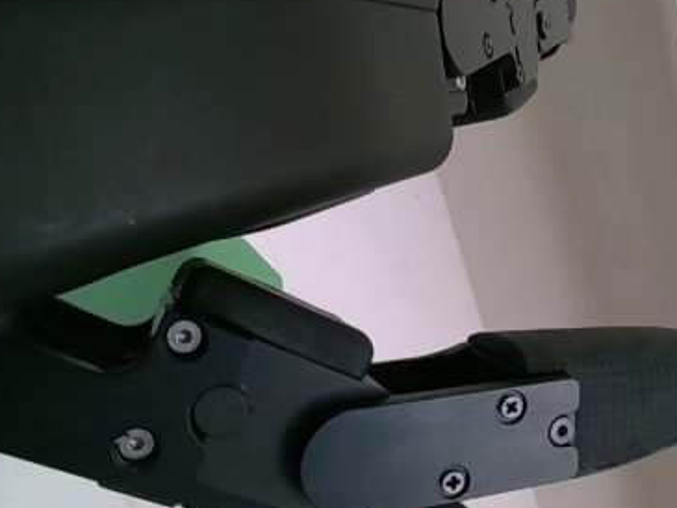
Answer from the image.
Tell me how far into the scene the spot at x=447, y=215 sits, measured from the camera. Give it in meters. 0.660m
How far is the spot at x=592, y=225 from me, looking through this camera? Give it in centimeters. 63.2cm
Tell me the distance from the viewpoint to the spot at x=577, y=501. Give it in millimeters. 684mm
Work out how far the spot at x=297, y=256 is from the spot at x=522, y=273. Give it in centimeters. 33.8cm
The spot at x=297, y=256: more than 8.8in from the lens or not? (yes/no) Yes
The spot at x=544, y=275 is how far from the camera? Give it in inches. 25.6in
